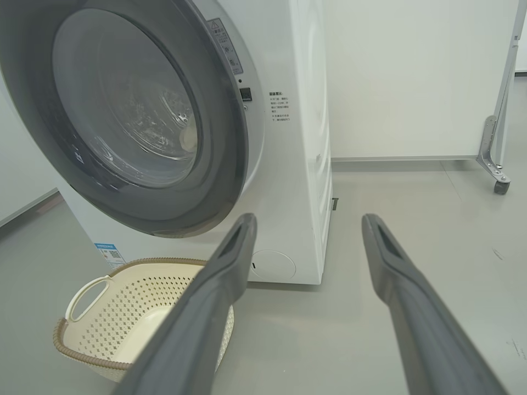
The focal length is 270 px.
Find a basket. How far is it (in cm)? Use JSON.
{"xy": [102, 338], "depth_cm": 52.9}
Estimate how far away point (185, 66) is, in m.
0.360
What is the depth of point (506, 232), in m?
0.757
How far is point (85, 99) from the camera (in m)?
0.498
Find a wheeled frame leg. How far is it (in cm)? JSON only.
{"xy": [492, 168], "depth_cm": 95.9}
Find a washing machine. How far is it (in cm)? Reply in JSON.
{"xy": [143, 133], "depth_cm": 54.5}
